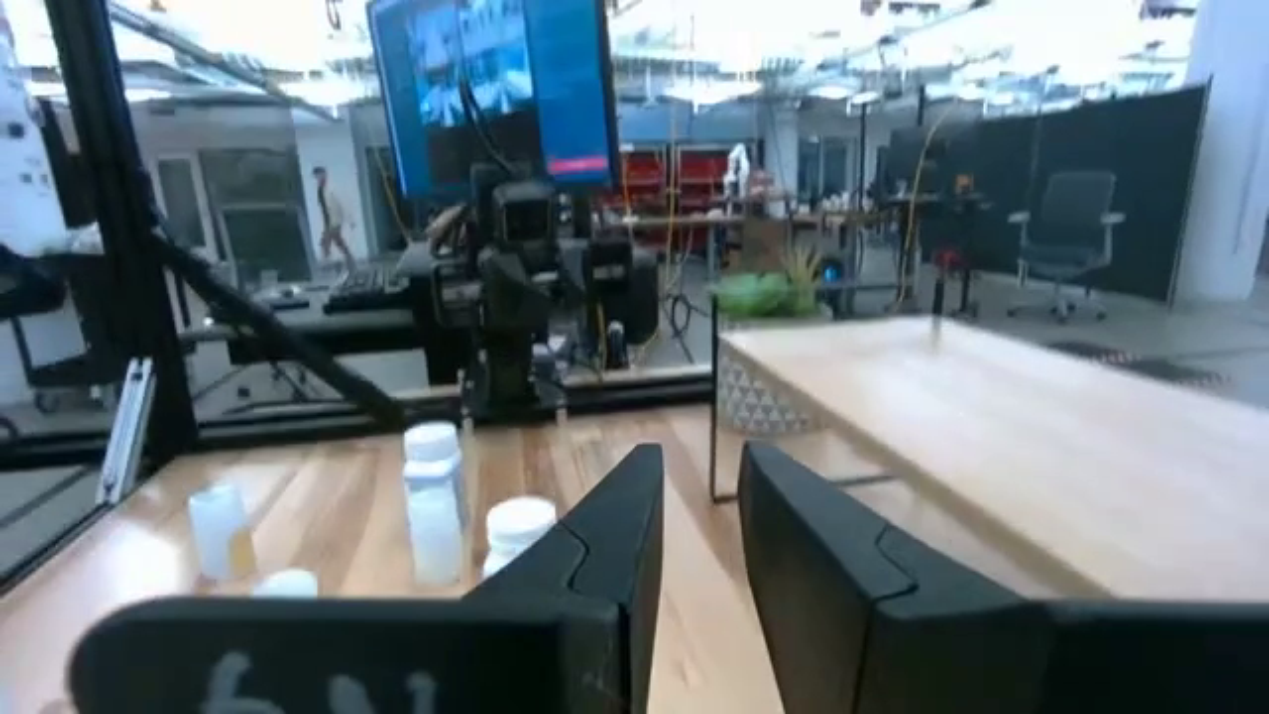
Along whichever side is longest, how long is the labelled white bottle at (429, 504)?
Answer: 6.9 cm
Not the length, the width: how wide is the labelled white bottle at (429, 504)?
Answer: 3.4 cm
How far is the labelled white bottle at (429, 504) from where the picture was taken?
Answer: 45.4 cm
